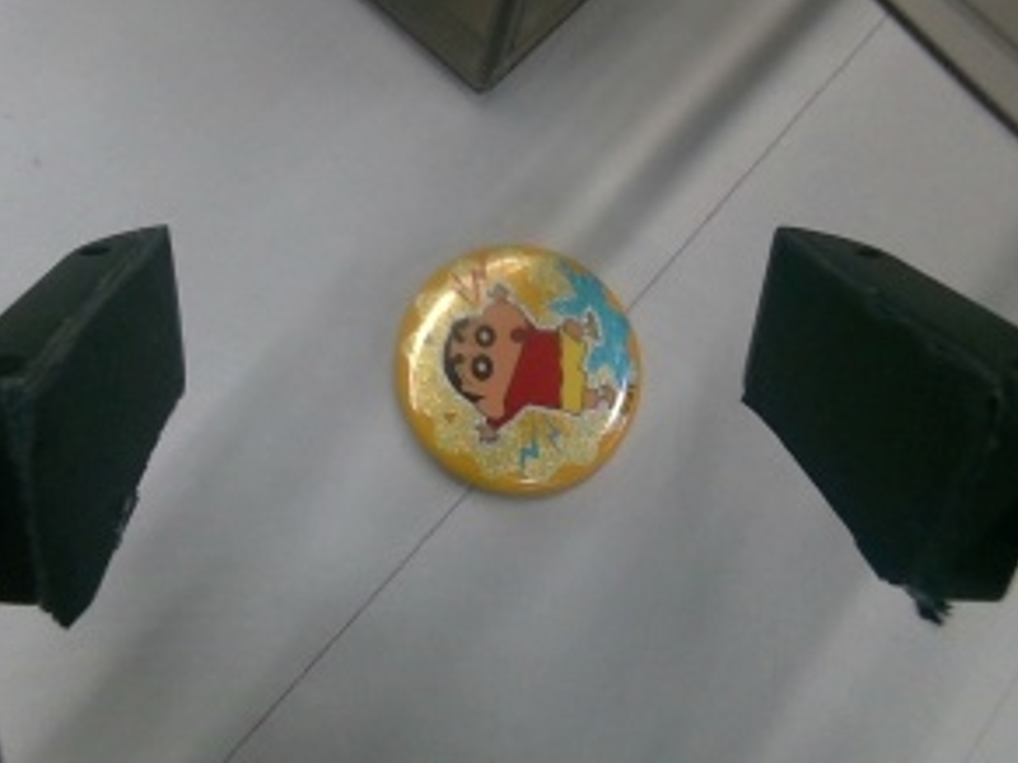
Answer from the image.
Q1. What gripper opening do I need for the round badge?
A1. 4.2 cm

